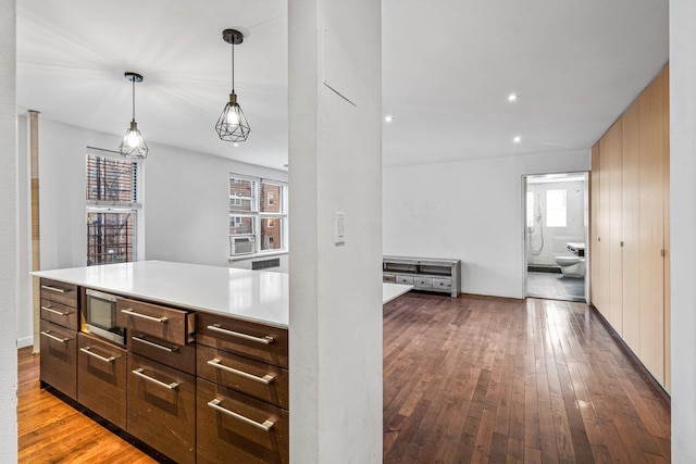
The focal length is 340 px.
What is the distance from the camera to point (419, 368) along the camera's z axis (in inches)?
118

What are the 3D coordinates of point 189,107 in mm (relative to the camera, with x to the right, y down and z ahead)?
(-1561, -1234, 3322)

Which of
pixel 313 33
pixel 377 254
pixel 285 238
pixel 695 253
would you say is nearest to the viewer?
pixel 695 253

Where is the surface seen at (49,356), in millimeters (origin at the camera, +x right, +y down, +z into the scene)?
(-2241, 939, 2527)

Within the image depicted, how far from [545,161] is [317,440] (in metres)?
5.71

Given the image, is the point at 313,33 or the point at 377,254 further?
the point at 377,254

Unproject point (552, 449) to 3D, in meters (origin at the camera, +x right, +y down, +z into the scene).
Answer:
(1.18, 1.25, 1.94)

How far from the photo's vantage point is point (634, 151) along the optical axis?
318 cm

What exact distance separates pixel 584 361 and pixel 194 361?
3.39 m

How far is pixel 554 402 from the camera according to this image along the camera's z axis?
8.02ft

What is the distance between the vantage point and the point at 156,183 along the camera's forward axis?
4688 mm

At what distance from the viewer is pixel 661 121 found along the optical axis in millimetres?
2549

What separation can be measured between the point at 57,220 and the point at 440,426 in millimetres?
4364

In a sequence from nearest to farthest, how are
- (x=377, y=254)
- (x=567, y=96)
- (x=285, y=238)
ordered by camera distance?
1. (x=377, y=254)
2. (x=567, y=96)
3. (x=285, y=238)

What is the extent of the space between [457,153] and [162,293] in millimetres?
4879

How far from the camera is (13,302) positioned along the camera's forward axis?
0.55m

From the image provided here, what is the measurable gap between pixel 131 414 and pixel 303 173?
1.83 metres

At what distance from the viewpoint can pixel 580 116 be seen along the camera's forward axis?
3602 mm

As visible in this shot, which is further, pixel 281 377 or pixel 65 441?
pixel 65 441

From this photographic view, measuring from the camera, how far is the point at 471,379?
2799mm

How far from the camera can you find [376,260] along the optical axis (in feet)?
5.31

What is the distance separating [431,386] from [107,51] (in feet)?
11.0

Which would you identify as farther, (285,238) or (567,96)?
(285,238)
